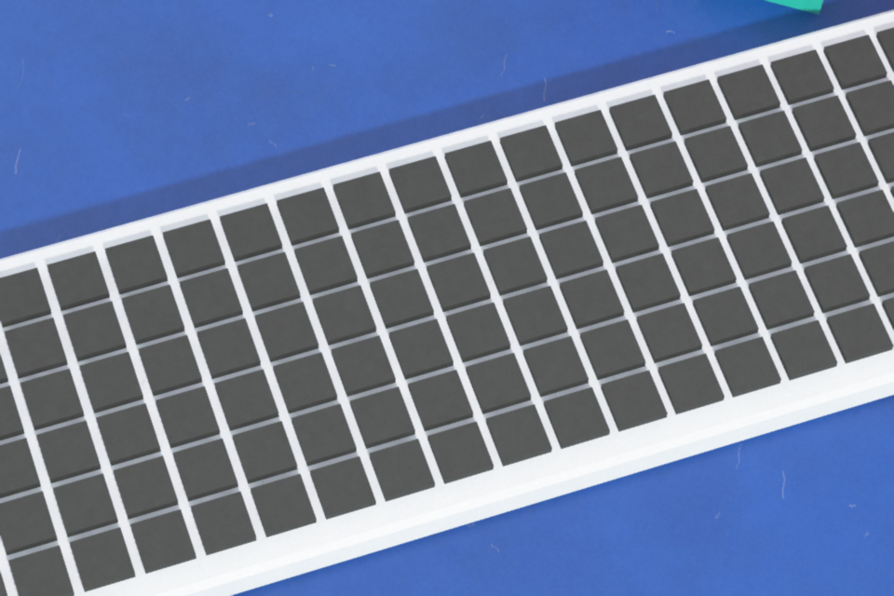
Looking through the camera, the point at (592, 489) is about 96.1 cm away.
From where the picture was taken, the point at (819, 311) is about 97.8 cm away.
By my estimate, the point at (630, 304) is 97.6 cm from the camera.
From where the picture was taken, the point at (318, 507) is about 94.1 cm away.
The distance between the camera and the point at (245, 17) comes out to 104.4 cm.
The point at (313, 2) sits 104.8 cm from the camera.
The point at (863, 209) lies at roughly 99.3 cm from the camera.
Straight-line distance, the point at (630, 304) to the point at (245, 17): 17.4 cm.
